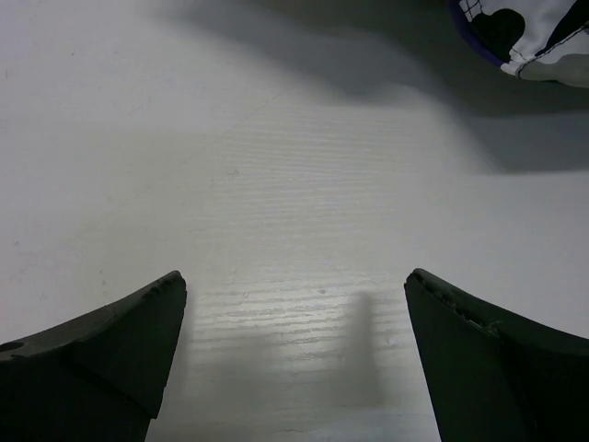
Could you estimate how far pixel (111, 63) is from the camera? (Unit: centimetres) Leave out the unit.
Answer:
19.9
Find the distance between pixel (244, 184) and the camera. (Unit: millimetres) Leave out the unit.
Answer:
184
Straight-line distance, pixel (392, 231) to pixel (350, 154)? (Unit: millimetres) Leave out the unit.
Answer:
50
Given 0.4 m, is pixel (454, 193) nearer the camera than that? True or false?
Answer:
true
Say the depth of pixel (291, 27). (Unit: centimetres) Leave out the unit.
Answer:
22.7
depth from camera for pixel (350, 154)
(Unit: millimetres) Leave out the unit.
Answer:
200
